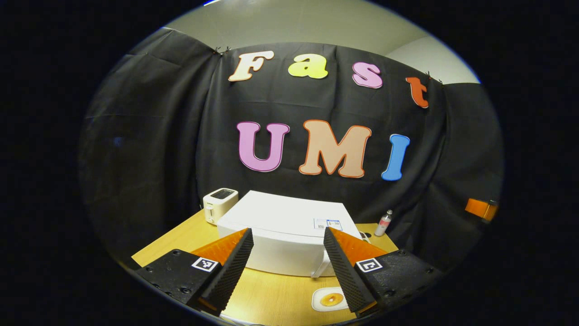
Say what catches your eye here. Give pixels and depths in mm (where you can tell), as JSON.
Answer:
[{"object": "cream toaster", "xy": [220, 204], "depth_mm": 621}, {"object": "wooden table", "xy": [271, 294]}, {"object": "round golden pastry", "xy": [331, 299]}, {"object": "white microwave oven", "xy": [282, 231], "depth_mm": 354}]

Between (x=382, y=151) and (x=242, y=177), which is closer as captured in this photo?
(x=382, y=151)

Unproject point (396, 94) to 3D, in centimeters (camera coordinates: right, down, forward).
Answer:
(69.4, -51.3, 63.6)

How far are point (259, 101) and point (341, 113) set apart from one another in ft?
1.588

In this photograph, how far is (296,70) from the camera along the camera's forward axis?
0.717 metres

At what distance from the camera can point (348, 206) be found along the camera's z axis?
0.780m

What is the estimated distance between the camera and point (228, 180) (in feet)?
2.832

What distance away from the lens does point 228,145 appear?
2.750 feet

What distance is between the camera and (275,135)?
2.568ft

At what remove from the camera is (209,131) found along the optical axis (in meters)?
0.835

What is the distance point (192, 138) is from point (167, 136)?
0.228 metres

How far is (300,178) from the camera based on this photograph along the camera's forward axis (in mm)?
791

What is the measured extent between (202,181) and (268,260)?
0.772 m

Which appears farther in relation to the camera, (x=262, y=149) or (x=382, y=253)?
(x=262, y=149)

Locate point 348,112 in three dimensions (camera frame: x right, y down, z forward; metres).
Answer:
(0.327, -0.327, 0.706)

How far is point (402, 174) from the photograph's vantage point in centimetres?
71.2

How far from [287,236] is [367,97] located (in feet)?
2.876

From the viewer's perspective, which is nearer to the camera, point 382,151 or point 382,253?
point 382,253
